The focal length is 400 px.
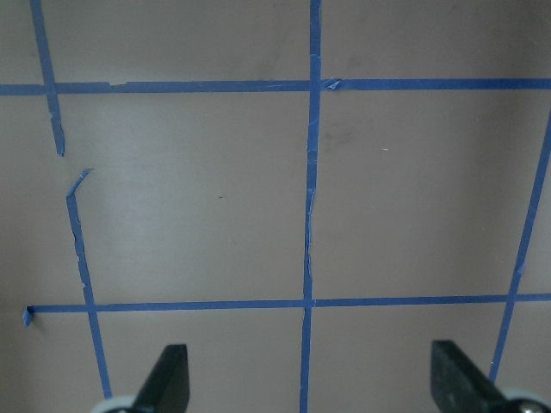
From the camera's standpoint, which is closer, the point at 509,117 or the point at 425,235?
the point at 509,117

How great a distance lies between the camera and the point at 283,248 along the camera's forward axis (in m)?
0.429

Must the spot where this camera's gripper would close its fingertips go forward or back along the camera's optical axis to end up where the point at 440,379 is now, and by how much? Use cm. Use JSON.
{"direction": "back", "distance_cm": 2.4}

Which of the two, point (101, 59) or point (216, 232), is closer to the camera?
point (101, 59)

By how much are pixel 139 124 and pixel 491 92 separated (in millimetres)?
335

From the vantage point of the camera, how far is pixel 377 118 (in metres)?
0.384

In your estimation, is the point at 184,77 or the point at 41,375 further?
the point at 41,375

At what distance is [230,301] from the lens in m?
0.450

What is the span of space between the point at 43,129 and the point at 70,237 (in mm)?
111

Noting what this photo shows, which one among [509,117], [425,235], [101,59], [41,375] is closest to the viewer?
[101,59]

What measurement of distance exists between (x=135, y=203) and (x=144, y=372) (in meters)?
0.217

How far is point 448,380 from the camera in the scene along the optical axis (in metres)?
0.129

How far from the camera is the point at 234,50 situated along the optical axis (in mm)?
358

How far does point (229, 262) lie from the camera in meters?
0.433

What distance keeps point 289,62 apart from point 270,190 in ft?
0.406

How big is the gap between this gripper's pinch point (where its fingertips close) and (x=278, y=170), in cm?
25.7

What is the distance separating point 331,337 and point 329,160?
215 mm

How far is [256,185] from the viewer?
40.3cm

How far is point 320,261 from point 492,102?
23.2cm

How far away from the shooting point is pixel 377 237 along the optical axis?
429 mm

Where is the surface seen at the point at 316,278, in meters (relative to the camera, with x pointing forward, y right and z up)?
(0.444, 0.044, -0.078)

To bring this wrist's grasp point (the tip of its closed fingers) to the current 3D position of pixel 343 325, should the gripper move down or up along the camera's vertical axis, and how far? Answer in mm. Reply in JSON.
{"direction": "down", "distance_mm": 80}

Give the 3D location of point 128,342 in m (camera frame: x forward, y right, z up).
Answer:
(0.463, -0.172, -0.157)

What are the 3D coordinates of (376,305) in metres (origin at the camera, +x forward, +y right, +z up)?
(0.459, 0.115, -0.113)

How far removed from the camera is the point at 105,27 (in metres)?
0.348

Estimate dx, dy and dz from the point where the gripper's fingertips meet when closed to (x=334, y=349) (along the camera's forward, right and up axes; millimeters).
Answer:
(318, 57, -112)

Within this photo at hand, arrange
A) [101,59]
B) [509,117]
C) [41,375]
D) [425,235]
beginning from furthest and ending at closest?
1. [41,375]
2. [425,235]
3. [509,117]
4. [101,59]
